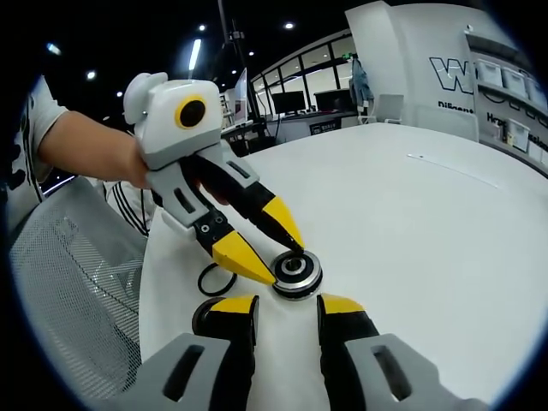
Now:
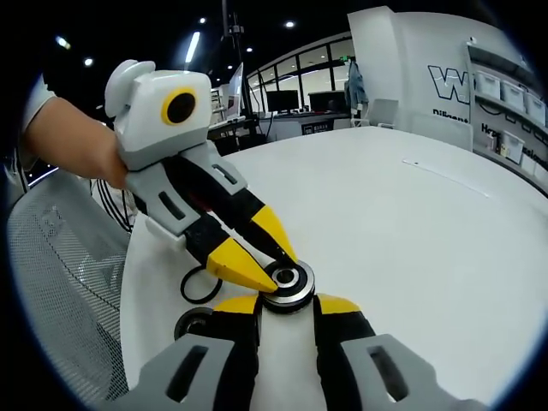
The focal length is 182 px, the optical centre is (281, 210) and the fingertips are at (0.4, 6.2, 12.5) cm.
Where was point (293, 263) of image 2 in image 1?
[301, 250]
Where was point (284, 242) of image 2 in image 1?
[293, 230]
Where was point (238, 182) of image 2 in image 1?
[251, 177]
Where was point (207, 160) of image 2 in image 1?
[222, 158]
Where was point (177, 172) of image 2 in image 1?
[192, 170]
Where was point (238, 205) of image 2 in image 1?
[251, 197]
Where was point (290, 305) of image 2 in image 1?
[297, 290]
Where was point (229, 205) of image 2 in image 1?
[242, 197]
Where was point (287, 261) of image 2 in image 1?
[295, 247]
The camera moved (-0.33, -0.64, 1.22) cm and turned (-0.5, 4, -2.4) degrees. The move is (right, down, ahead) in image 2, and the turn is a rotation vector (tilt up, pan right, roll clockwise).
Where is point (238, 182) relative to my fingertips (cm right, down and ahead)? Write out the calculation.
Same point in image 1: (251, 177)
Lens distortion: small
Corrected for the turn = (251, 177) rotated by (0.5, -4, 2.4) degrees = (239, 173)
Shift in y = 173 - 182 = -9 px, too small to triangulate
Depth ≈ 14.1 cm
Right of the camera = (x - centre x) · depth / focal length = (238 - 281) · 14.1 / 182 = -3.3 cm
Down from the camera = (y - centre y) · depth / focal length = (182 - 210) · 14.1 / 182 = -2.2 cm
From the fingertips = (right, down, depth) - fingertips = (-3.3, -2.2, 14.1) - (0.4, 6.2, 12.5) = (-3.7, -8.4, 1.6) cm
Between the fingers? no
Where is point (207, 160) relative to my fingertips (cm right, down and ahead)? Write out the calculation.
Same point in image 1: (222, 158)
Lens distortion: small
Corrected for the turn = (222, 158) rotated by (0.5, -4, 2.4) degrees = (210, 152)
Shift in y = 152 - 160 = -8 px, too small to triangulate
Depth ≈ 13.9 cm
Right of the camera ≈ -6.2 cm
Down from the camera ≈ -4.1 cm
From the fingertips = (right, down, depth) - fingertips = (-6.2, -4.1, 13.9) - (0.4, 6.2, 12.5) = (-6.6, -10.3, 1.4) cm
Between the fingers? no
